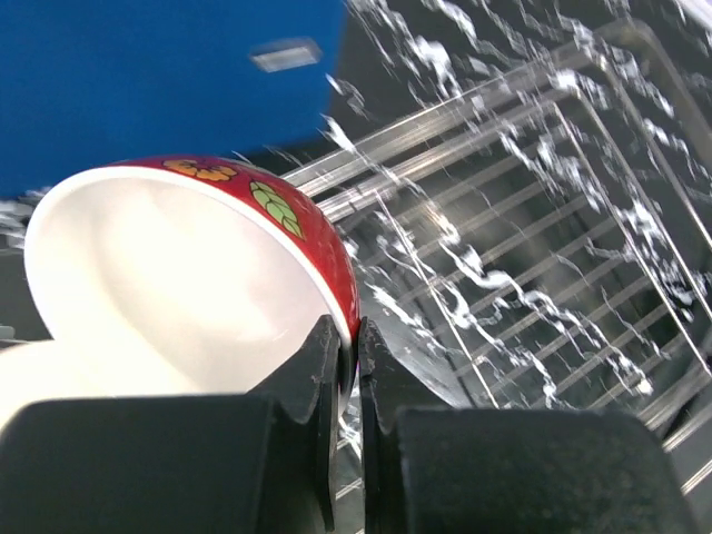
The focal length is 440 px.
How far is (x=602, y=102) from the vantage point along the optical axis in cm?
43.0

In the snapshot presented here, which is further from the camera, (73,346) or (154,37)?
(154,37)

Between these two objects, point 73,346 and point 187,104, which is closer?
point 73,346

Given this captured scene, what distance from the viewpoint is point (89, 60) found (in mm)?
214

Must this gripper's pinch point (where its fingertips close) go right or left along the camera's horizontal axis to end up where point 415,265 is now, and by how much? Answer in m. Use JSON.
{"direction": "right", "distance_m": 0.051}

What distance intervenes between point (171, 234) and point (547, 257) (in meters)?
0.33

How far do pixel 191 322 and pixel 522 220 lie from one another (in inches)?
12.29

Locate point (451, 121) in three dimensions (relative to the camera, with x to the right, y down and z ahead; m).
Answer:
(0.086, -0.137, 0.397)

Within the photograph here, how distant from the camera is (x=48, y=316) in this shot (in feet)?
0.50

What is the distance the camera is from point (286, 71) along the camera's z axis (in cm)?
27.1

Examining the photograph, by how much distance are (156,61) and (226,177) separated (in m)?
0.15

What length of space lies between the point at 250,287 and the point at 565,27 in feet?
1.47

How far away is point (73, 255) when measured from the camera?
0.15 meters

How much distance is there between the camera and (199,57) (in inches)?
9.23

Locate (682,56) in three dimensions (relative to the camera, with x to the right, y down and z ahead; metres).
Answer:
(0.347, -0.229, 0.458)

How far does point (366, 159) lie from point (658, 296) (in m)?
0.30

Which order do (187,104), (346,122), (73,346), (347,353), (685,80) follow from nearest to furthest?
(347,353) < (73,346) < (187,104) < (346,122) < (685,80)

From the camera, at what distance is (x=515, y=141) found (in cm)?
40.5

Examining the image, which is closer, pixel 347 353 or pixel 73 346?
pixel 347 353

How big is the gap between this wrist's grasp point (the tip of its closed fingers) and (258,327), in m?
0.05

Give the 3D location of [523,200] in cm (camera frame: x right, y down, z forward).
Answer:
(15.2, -6.4, 39.6)

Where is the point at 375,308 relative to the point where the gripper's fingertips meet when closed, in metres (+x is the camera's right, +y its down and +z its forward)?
(0.016, 0.011, 0.206)

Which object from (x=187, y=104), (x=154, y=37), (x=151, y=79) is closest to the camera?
(x=154, y=37)

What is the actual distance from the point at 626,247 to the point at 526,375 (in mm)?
161

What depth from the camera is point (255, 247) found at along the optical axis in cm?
16.3

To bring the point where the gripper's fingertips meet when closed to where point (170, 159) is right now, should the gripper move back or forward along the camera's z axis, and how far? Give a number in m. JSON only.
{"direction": "back", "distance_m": 0.022}

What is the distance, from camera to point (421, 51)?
15.93 inches
